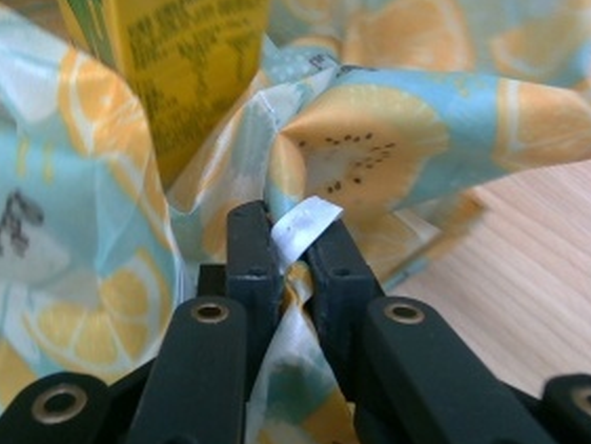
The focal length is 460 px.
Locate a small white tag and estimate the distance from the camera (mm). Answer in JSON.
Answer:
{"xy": [306, 219], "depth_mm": 93}

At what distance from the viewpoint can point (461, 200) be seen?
18.1 cm

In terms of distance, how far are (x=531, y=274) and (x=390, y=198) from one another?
0.071 meters

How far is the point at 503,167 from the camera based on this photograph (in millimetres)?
141

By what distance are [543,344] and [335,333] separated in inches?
4.51

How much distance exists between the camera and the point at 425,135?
0.127 meters

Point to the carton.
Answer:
[184, 43]

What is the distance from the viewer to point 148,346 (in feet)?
0.373

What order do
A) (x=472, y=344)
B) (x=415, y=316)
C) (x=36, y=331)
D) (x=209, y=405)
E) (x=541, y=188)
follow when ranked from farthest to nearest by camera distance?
(x=541, y=188) > (x=472, y=344) > (x=36, y=331) > (x=415, y=316) > (x=209, y=405)

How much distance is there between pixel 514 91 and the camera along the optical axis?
0.121 metres

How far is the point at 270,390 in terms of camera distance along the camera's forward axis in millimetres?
78

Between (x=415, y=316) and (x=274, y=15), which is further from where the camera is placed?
(x=274, y=15)

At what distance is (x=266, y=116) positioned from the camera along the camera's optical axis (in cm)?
10.5

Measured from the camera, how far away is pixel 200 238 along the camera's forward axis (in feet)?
0.408

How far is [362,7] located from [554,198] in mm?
108

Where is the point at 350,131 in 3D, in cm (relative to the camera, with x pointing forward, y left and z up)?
(10.6, -1.2, 2.1)

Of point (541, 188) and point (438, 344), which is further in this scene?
point (541, 188)

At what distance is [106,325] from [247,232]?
5.2cm

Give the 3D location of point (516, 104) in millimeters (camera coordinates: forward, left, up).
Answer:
(121, -55, 30)
